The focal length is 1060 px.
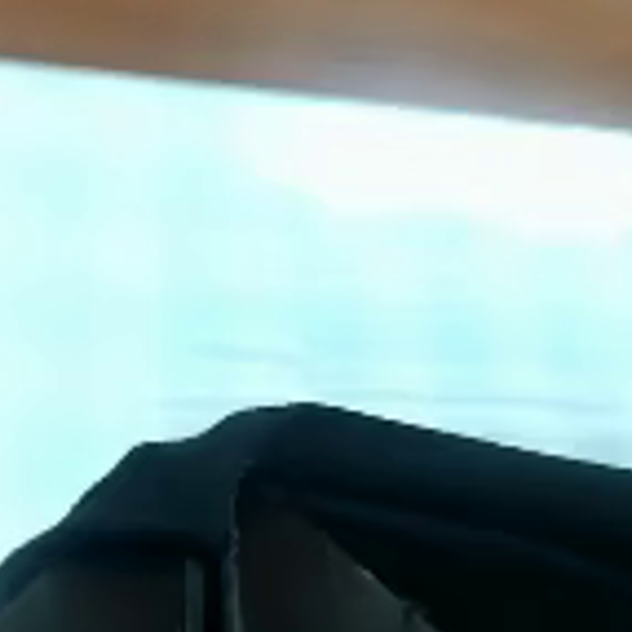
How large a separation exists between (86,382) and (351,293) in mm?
161

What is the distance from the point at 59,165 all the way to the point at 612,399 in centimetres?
34.2

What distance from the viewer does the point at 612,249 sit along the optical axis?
67.8 cm

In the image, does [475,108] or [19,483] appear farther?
[475,108]

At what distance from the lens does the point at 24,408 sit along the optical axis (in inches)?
20.08

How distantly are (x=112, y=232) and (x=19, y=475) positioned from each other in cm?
14.6

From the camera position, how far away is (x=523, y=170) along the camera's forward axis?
2.242ft

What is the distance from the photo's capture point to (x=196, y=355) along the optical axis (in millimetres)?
554

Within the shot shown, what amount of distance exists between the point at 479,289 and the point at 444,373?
63 mm

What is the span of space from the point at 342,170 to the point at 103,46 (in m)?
0.157

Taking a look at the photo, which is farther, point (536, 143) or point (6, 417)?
point (536, 143)

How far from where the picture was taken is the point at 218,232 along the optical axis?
59.1cm

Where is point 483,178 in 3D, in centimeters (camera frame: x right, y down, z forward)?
(10.3, -8.5, 67.0)

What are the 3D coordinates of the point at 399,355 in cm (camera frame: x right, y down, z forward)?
(4.6, 2.2, 59.5)

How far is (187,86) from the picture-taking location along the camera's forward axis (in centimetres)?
62.5

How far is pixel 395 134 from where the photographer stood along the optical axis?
2.172 feet

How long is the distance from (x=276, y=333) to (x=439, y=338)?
0.097 m

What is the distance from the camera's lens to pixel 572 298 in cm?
65.1

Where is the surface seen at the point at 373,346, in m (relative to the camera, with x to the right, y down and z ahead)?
(0.031, 0.017, 0.591)

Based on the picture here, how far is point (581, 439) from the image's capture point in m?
0.611
